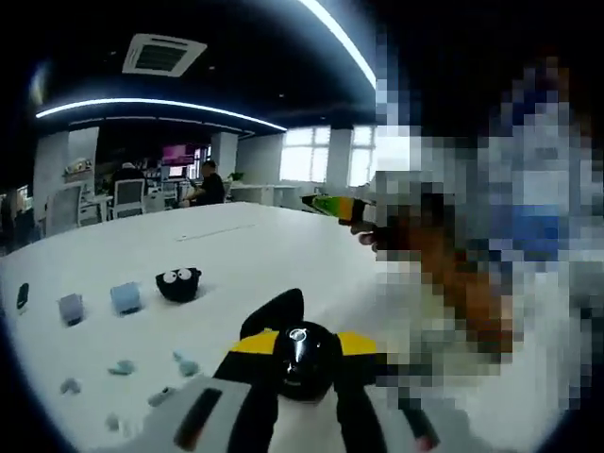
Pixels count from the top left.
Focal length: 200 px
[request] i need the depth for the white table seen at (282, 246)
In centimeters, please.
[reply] 52.1 cm
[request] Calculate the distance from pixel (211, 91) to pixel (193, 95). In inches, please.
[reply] 15.8 in
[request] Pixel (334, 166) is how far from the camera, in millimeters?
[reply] 4733 mm
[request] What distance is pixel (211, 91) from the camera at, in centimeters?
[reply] 251.1 cm
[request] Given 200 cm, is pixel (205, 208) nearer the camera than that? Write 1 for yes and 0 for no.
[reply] 1
